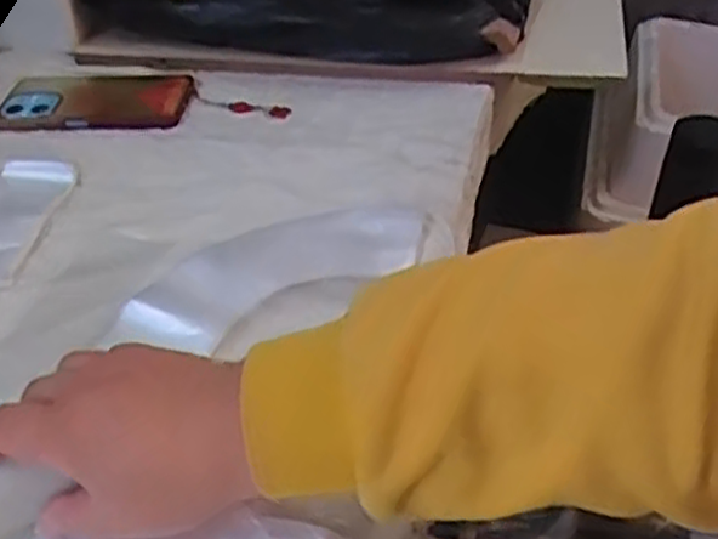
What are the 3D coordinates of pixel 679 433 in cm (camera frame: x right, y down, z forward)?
(11.1, 5.7, 30.6)

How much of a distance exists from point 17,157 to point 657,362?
519 mm

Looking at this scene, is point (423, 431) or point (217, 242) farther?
point (217, 242)

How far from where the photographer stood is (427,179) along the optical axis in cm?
61.8

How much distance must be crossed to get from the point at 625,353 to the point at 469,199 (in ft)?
1.104

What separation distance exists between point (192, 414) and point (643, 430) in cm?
18.1

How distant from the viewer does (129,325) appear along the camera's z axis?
514 mm

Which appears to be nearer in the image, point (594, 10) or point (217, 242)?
point (217, 242)

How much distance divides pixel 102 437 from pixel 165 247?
217mm

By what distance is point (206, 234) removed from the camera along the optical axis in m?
0.578

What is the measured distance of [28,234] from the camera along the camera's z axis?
0.585 metres

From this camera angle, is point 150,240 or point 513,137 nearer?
point 150,240

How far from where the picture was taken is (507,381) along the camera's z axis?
0.325 metres

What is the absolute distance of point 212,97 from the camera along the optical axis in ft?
2.379

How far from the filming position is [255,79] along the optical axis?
730mm

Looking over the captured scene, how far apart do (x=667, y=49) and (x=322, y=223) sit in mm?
774

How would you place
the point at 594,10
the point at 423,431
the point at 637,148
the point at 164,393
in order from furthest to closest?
the point at 637,148 > the point at 594,10 > the point at 164,393 > the point at 423,431

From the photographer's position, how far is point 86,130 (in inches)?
27.01

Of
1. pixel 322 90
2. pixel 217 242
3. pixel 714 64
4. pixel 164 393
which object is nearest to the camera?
pixel 164 393

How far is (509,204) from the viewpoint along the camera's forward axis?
37.43 inches

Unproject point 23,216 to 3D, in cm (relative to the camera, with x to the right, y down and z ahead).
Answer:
(-23.4, -3.7, 59.6)

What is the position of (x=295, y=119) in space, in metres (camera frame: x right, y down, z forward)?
(-0.050, -0.117, 0.679)

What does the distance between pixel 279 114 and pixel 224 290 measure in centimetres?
20.7
